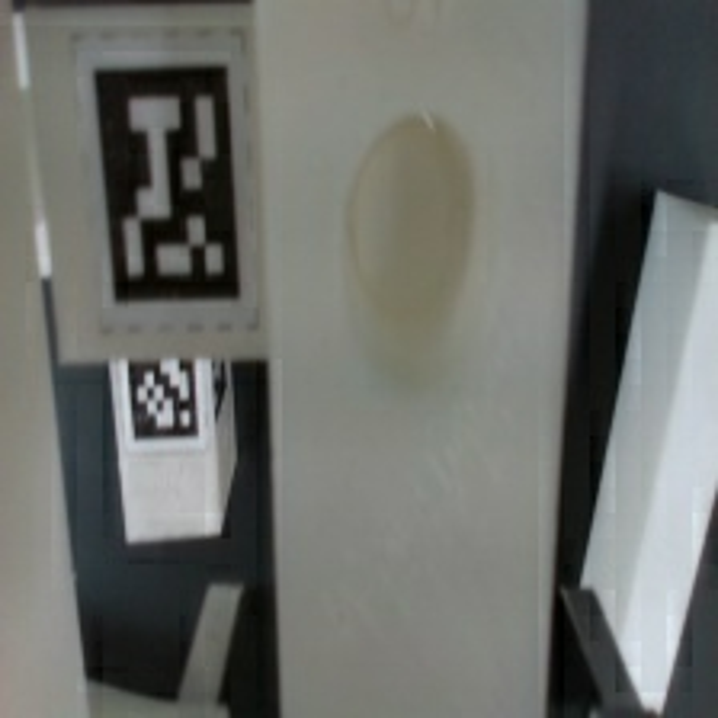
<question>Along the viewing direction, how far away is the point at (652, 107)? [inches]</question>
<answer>6.7</answer>
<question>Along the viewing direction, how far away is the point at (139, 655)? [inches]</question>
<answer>8.3</answer>
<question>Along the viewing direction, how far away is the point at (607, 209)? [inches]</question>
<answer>7.0</answer>
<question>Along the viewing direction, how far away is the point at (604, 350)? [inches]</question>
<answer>7.3</answer>
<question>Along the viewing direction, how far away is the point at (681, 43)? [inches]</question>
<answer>6.6</answer>
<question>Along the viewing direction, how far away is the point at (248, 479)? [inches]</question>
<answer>7.7</answer>
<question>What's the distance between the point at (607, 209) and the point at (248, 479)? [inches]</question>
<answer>5.6</answer>
